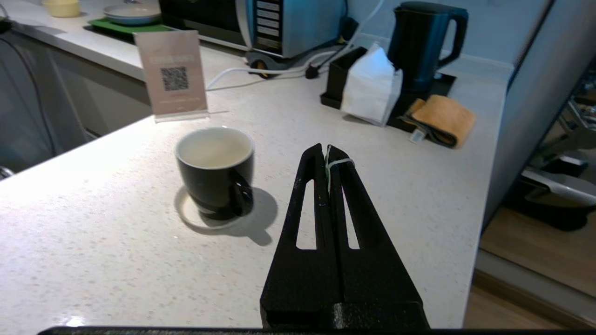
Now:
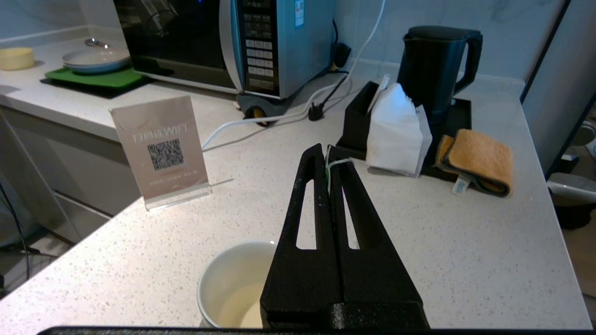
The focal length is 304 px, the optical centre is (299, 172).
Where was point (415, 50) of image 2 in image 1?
[404, 21]
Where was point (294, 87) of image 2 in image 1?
[297, 50]
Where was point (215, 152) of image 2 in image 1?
[218, 92]
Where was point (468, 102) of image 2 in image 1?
[454, 78]
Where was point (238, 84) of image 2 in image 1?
[248, 42]
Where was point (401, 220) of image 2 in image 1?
[357, 153]
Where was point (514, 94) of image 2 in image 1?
[503, 77]
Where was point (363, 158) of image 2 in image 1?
[338, 106]
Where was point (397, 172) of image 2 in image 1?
[367, 120]
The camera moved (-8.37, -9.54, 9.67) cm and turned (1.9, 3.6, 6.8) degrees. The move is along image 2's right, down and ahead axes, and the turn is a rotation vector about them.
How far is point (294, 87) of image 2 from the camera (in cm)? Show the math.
Same point in image 1: (297, 50)
Lens distortion: small
Without the rotation = (297, 50) rotated by (-1.9, -3.6, -6.8) degrees = (264, 63)
Disparity in x = 264 - 294 = -30 px
Pixels from centre = 264 - 299 = -35 px
Depth = (focal length * move right - pixels from centre * move ahead) / disparity = (304 * (-8.37) - (-35) * 9.67) / (-30) = (-2544.48 - (-338.45)) / (-30) = -2206.03 / (-30) = 73.5 cm
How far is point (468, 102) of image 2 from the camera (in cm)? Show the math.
Same point in image 1: (454, 78)
Lens distortion: small
Without the rotation = (454, 78) rotated by (-1.9, -3.6, -6.8) degrees = (418, 76)
Disparity in x = 418 - 468 = -50 px
Pixels from centre = 418 - 299 = 119 px
Depth = (focal length * move right - pixels from centre * move ahead) / disparity = (304 * (-8.37) - 119 * 9.67) / (-50) = (-2544.48 - 1150.73) / (-50) = -3695.21 / (-50) = 73.9 cm
